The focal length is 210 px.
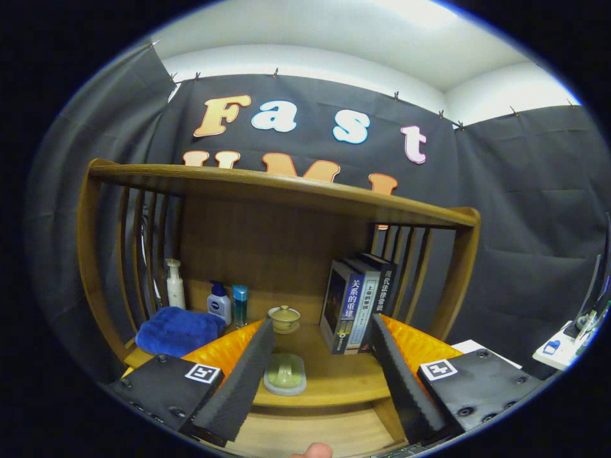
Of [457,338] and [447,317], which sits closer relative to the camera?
[447,317]

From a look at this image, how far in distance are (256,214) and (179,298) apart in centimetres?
35.2

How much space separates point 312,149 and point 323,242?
645 millimetres

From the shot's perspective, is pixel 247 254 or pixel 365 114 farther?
pixel 365 114

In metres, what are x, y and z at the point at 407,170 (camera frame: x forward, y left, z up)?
(1.021, -0.571, 0.389)

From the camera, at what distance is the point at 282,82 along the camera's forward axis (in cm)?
94.9

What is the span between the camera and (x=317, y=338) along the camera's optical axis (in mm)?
478

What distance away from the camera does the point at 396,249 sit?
1.314 feet

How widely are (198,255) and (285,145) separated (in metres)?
0.74

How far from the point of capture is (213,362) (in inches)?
2.96

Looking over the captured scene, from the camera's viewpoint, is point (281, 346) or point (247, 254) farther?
point (247, 254)

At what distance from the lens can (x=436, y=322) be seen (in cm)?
22.4

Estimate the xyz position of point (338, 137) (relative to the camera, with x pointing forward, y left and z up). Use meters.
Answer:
(0.987, -0.169, 0.563)

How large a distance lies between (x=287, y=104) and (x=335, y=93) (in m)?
0.32

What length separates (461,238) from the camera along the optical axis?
8.81 inches

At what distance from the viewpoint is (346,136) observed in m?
0.99

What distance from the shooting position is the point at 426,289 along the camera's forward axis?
3.164 ft
